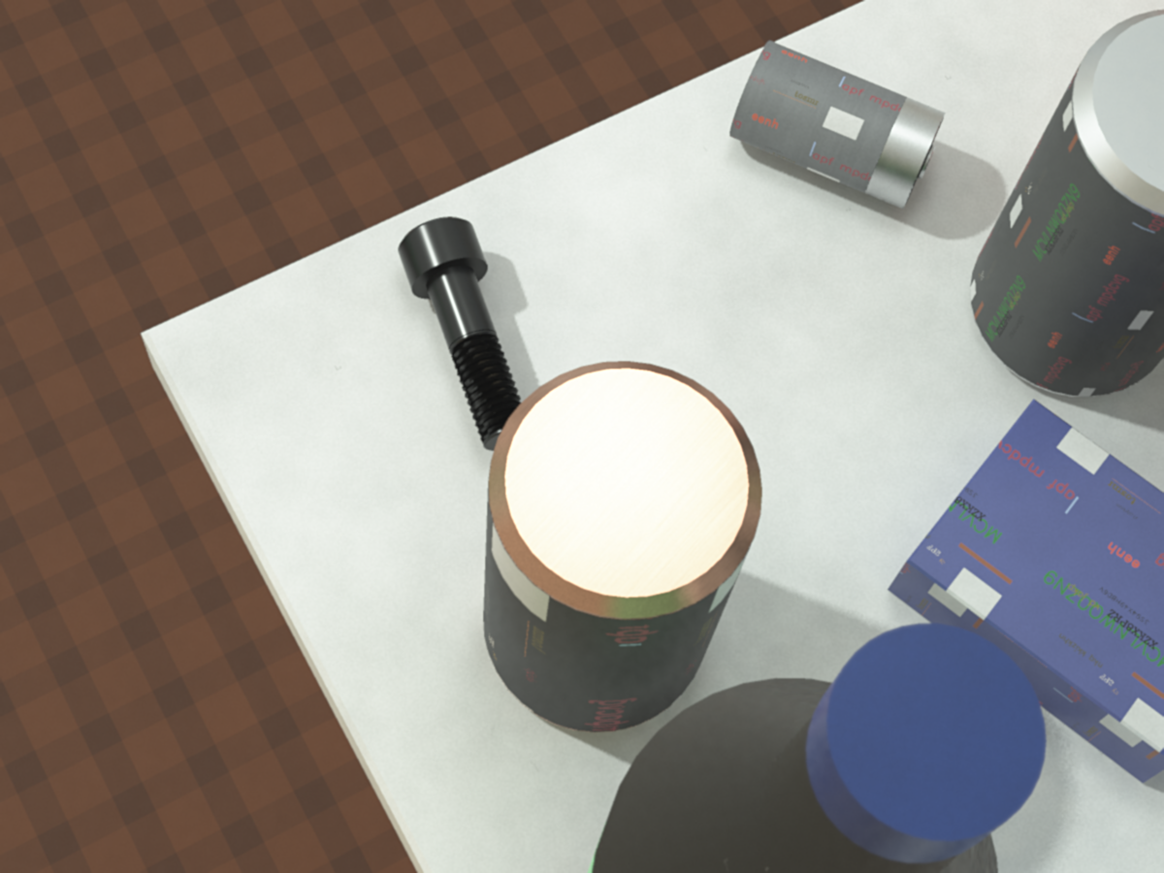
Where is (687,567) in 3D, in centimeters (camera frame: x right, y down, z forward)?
(2.5, 3.1, 46.2)

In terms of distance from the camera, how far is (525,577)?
465 millimetres

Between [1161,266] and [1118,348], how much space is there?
5.3cm

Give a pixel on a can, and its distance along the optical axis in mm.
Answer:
[613,541], 463 mm

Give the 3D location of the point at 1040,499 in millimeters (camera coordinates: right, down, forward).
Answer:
(134, 18, 574)

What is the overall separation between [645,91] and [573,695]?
111.1 centimetres

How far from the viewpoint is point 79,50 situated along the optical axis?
5.149 feet

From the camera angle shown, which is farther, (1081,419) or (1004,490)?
(1081,419)

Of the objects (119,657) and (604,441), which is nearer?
(604,441)

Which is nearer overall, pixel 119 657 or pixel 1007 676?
pixel 1007 676

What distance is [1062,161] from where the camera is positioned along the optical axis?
53.1cm

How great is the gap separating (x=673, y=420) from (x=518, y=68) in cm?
115.1

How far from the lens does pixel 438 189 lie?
1.541 m

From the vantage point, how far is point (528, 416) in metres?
0.474

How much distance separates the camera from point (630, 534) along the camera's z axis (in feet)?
1.523

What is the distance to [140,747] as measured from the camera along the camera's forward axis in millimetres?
1365

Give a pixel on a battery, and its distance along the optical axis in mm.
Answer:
(836, 124), 616 mm

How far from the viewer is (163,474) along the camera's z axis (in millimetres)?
1440

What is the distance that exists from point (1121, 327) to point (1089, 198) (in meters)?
0.057
